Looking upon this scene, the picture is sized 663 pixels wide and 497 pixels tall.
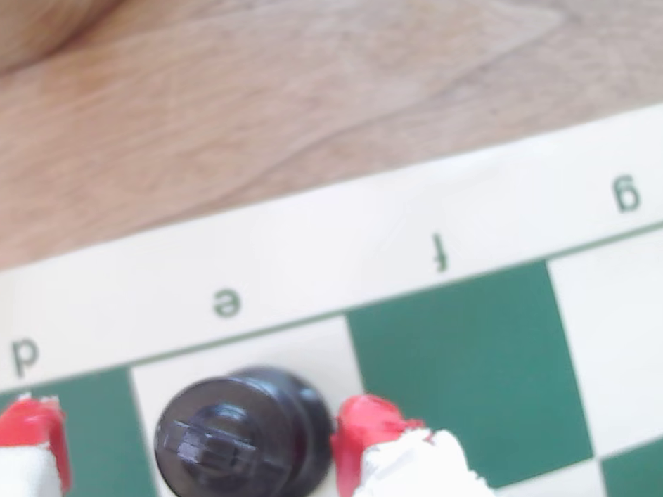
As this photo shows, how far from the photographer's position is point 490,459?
0.14 metres

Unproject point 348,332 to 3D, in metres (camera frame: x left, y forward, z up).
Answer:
(-0.003, 0.149, -0.014)

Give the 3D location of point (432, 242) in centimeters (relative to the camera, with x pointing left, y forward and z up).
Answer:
(-1.8, 15.2, 0.1)

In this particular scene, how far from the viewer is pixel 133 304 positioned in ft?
0.49

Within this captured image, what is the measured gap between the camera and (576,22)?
0.531 ft

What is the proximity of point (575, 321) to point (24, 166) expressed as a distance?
0.348 feet

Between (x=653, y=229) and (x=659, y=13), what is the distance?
47 mm

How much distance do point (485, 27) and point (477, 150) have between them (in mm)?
26

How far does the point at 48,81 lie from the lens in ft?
0.53

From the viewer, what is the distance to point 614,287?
0.492 feet

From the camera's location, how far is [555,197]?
0.504 ft

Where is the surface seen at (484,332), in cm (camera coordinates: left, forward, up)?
(-2.7, 14.9, -1.4)

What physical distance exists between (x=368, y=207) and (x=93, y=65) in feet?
0.20

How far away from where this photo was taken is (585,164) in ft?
0.51

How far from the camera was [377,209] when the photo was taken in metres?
0.15

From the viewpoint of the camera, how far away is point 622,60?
0.525 ft

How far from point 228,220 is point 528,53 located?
6.6 centimetres
